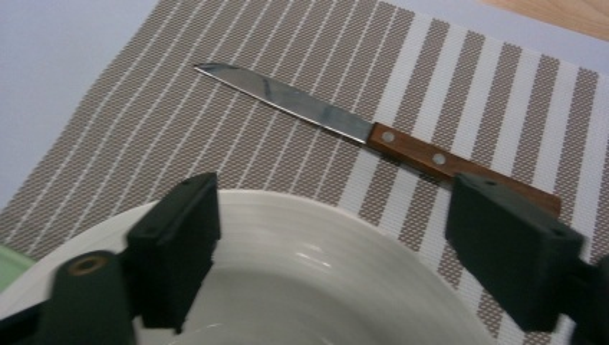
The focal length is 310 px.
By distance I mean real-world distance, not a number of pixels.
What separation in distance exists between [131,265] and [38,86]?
0.576 feet

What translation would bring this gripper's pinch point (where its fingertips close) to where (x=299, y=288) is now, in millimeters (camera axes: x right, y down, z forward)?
(-10, 38, 12)

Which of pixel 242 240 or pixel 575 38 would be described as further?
pixel 575 38

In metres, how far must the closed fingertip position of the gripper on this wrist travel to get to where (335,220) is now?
0.01

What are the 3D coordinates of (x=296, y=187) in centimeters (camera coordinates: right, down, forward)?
(-0.3, 0.7, 16.0)

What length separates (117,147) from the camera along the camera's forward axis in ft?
0.54

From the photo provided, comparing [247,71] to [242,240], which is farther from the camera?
[247,71]

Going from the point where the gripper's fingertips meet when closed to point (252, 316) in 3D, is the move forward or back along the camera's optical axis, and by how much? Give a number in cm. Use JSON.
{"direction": "forward", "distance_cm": 1.9}

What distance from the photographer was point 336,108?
0.565 feet

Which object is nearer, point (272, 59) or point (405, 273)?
point (405, 273)

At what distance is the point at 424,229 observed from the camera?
0.15 metres

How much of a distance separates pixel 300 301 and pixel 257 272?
0.071 ft

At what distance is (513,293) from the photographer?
71 millimetres

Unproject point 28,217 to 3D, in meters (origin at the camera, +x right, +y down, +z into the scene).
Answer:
(-0.137, 0.022, 0.154)

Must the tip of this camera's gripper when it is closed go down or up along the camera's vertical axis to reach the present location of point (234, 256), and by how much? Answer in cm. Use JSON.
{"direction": "down", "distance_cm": 2.4}

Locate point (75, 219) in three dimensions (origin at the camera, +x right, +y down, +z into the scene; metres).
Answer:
(-0.113, 0.023, 0.154)

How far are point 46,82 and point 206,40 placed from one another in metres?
0.09

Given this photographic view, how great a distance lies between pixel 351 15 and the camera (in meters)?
0.20

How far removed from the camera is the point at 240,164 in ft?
0.54

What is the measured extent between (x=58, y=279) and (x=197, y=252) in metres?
0.03

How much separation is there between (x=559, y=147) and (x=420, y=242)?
9.8 cm

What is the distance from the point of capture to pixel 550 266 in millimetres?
64

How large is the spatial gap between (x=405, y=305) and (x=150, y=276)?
0.09 m

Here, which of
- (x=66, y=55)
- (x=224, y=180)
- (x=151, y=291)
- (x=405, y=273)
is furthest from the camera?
(x=66, y=55)

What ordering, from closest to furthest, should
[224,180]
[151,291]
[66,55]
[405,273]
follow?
[151,291]
[405,273]
[224,180]
[66,55]

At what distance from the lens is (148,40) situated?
18.8 centimetres

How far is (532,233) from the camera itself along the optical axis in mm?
66
